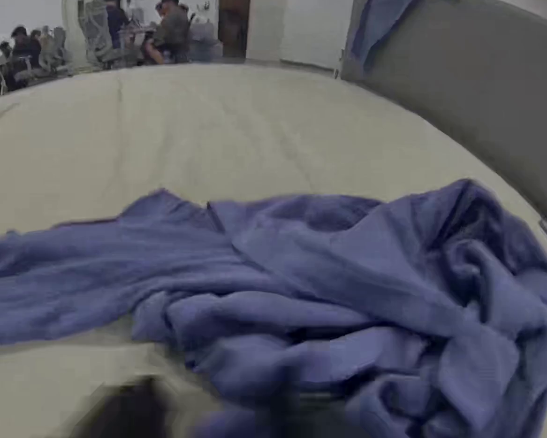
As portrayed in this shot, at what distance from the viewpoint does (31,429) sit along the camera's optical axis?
0.179 ft

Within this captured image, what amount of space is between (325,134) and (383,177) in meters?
0.115

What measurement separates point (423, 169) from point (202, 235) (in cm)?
35.8

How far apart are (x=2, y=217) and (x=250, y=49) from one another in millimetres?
7385

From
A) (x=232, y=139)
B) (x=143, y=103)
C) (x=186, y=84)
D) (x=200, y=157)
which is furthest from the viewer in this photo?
(x=186, y=84)

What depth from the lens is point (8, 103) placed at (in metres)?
0.450

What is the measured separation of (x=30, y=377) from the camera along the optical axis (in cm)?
7.2

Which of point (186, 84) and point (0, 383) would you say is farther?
point (186, 84)

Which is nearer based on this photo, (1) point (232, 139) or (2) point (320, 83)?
(1) point (232, 139)

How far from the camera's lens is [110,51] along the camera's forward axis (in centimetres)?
254.7

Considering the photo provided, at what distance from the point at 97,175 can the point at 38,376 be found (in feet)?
0.594

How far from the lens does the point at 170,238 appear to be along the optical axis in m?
0.147

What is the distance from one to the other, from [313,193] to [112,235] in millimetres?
165

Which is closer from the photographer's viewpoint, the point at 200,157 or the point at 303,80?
the point at 200,157

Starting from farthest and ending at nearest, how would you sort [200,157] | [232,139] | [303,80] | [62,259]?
[303,80]
[232,139]
[200,157]
[62,259]

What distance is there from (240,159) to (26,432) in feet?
0.869

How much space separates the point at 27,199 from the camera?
0.539ft

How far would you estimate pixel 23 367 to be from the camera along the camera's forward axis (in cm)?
7.3

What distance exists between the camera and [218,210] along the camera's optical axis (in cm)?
17.0

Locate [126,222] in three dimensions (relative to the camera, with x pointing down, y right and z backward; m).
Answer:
(0.000, -0.093, -0.154)

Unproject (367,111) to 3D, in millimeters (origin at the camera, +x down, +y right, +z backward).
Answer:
(-254, 229, -593)

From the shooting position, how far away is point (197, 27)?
4940mm

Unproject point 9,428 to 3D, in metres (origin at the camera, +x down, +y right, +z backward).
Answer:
(0.091, -0.112, -0.049)
